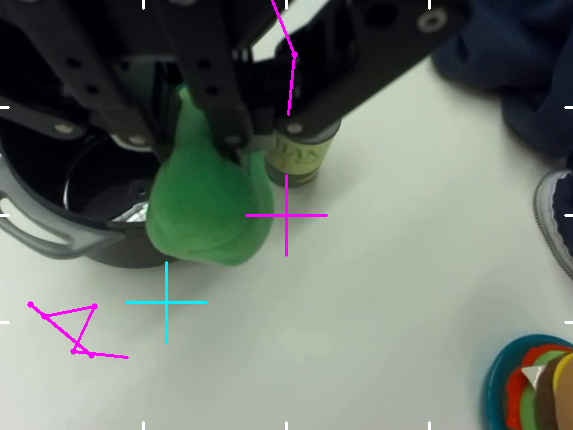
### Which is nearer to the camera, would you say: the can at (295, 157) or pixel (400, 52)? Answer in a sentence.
In this photo, of the can at (295, 157) and pixel (400, 52), the one closer to the camera is pixel (400, 52).

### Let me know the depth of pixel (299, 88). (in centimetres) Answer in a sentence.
In camera coordinates, pixel (299, 88) has a depth of 11.2 centimeters.

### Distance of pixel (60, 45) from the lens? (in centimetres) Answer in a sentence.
Pixel (60, 45) is at a depth of 8.3 centimeters.

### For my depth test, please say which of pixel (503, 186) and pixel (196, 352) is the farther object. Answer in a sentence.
Between pixel (503, 186) and pixel (196, 352), the greater distance from the camera belongs to pixel (503, 186).

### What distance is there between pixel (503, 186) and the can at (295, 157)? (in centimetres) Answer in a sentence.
The actual distance between pixel (503, 186) and the can at (295, 157) is close to 18.0 centimeters.

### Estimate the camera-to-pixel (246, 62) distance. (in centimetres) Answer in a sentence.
The range from the camera to pixel (246, 62) is 11.4 centimeters.

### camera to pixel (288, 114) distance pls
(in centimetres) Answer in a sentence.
In this image, the depth of pixel (288, 114) is roughly 11.5 centimeters.

